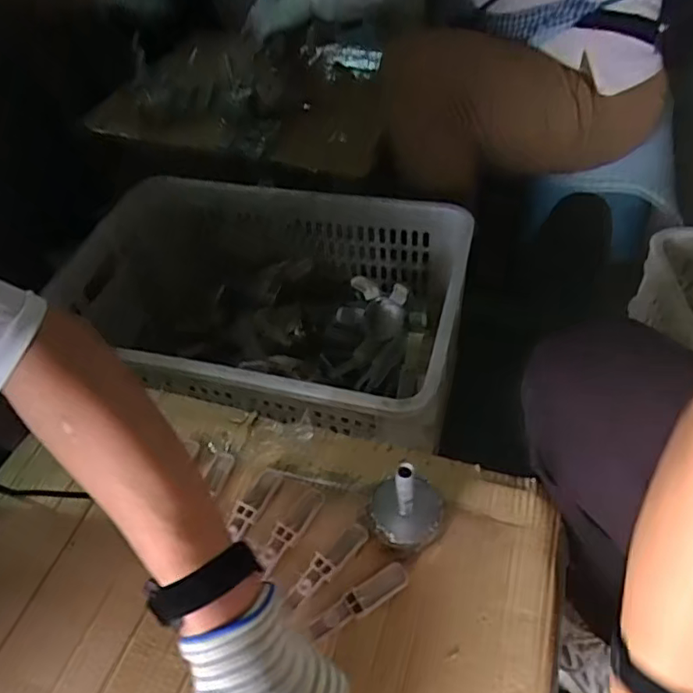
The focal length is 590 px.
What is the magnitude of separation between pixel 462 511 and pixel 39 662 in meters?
0.367

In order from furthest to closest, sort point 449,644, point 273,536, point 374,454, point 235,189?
point 235,189
point 374,454
point 273,536
point 449,644

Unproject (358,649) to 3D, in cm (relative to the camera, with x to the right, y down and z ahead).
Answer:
(0.9, 23.1, 44.6)

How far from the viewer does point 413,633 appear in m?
0.454

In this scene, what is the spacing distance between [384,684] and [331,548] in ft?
0.364

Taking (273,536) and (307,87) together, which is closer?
(273,536)

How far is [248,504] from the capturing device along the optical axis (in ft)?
1.754

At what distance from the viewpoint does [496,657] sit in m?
0.439

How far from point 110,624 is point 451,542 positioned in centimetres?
28.9

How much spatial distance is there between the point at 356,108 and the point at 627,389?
874 mm

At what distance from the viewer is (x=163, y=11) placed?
1281 mm

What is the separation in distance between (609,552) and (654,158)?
2.308 feet

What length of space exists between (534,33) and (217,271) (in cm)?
62.2

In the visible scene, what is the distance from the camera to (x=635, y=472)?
1.479ft

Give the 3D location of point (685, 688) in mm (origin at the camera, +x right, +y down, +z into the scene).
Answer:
(194, 196, 335)

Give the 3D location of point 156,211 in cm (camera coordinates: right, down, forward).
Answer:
(-32.6, -23.2, 100.6)

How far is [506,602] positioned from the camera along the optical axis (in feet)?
1.512

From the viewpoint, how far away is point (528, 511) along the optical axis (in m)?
0.509

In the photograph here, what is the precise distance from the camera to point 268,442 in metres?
0.579

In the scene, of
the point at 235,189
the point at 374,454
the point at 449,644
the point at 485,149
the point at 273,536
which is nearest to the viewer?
the point at 449,644

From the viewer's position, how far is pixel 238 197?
91.0 centimetres

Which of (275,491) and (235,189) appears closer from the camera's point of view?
(275,491)

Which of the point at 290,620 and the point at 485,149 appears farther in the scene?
the point at 485,149
